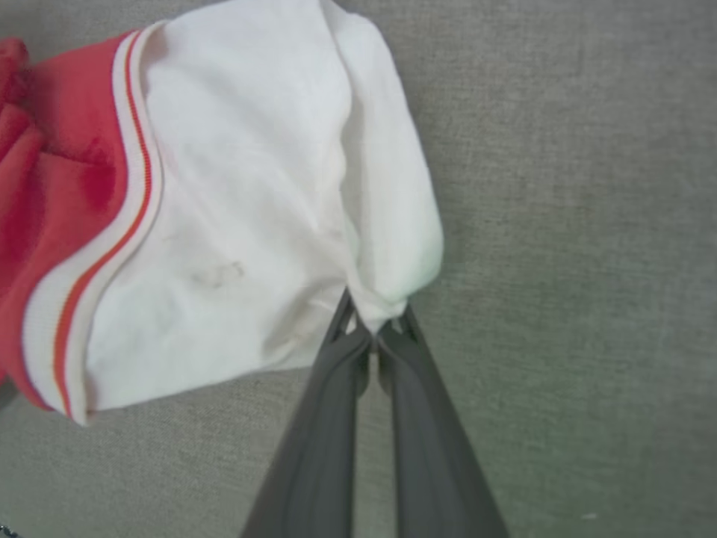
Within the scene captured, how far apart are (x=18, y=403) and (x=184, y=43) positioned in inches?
7.28

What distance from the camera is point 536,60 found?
11.1cm

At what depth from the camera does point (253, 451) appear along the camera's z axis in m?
0.14

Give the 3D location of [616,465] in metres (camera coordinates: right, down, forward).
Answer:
(0.077, 0.058, 0.103)

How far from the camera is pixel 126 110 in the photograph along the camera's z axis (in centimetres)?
12.9

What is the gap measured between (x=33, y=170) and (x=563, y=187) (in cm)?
18.5

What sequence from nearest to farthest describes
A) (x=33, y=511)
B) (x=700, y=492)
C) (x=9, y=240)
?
(x=700, y=492)
(x=9, y=240)
(x=33, y=511)

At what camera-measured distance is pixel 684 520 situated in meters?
0.10

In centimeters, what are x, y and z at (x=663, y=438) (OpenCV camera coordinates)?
(8.9, 5.0, 10.0)

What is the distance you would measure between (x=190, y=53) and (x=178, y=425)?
140 mm

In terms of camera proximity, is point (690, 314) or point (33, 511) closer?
point (690, 314)

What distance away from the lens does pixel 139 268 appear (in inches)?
4.81

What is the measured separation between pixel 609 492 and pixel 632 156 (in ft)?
0.33

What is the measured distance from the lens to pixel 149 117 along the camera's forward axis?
0.425ft

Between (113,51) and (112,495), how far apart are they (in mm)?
185

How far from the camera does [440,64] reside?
119 millimetres

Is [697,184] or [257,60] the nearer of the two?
[697,184]

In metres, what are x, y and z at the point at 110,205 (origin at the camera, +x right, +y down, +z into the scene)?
(-0.089, -0.023, 0.130)

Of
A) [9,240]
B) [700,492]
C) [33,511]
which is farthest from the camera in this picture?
[33,511]

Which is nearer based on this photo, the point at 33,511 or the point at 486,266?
the point at 486,266

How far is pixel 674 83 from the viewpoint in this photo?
0.332 feet

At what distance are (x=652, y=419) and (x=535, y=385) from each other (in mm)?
34

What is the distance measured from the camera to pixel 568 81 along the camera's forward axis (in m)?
0.11
